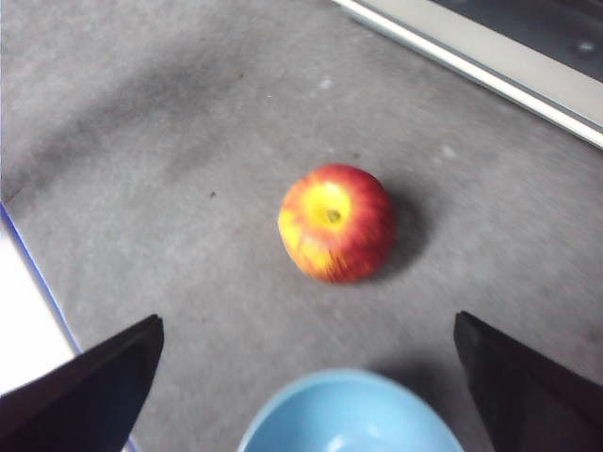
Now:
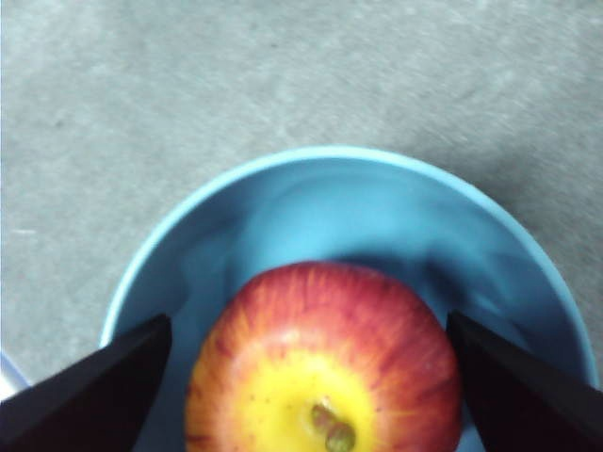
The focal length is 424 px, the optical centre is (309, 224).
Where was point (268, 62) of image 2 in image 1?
[328, 292]
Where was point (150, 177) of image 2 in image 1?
[251, 357]
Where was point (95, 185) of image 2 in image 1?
[218, 359]
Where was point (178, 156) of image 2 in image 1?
[269, 346]
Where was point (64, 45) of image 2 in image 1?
[211, 270]
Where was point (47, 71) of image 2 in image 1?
[199, 284]
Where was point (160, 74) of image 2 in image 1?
[264, 293]
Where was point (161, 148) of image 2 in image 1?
[260, 339]
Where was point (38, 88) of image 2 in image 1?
[192, 294]
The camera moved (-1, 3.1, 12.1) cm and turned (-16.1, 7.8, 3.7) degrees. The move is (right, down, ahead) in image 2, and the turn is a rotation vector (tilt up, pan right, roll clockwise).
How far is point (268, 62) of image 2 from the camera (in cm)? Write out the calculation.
In image 1: (328, 292)
Lens distortion: small
With the camera's turn undone = (328, 292) rotated by (16.1, -7.8, -3.7) degrees = (270, 172)
Shift in y = 172 - 62 = 110 px
Pixels from centre = 172 - 224 = -52 px
Depth = (focal length · move down - pixels from centre · move ahead) / shift = (424 · 3.1 - (-52) · 12.1) / 110 = (1314.4 - (-629.2)) / 110 = 1943.6 / 110 = 17.7 cm
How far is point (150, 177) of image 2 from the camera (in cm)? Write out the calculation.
In image 1: (251, 357)
Lens distortion: small
With the camera's turn undone = (251, 357) rotated by (16.1, -7.8, -3.7) degrees = (199, 241)
Shift in y = 241 - 177 = 64 px
Pixels from centre = 241 - 224 = 17 px
Depth = (focal length · move down - pixels from centre · move ahead) / shift = (424 · 3.1 - 17 · 12.1) / 64 = (1314.4 - 205.7) / 64 = 1108.7 / 64 = 17.3 cm
